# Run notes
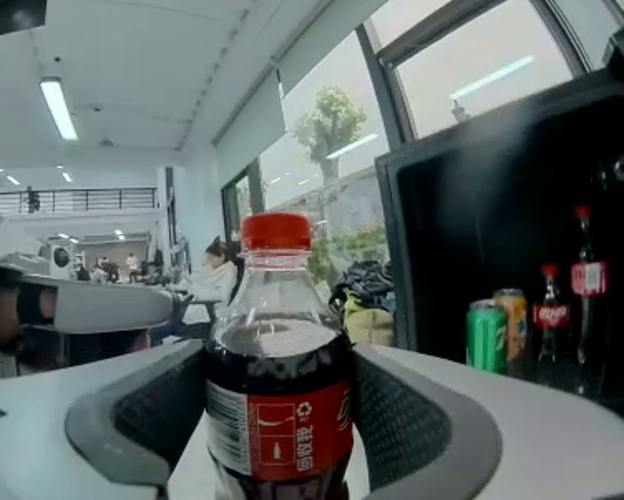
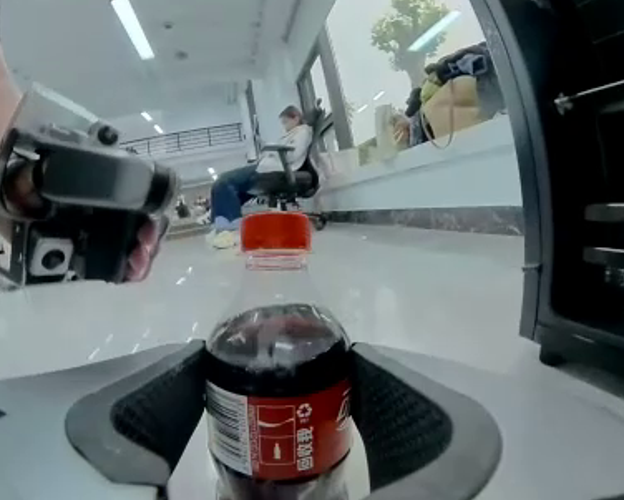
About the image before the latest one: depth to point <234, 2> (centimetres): 137
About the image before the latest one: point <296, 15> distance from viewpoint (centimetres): 139
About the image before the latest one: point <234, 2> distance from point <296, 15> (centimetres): 55
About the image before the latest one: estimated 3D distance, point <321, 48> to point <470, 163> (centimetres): 165
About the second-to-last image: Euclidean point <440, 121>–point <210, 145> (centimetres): 307
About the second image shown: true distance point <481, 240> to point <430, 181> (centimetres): 37
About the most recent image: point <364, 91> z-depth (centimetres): 177
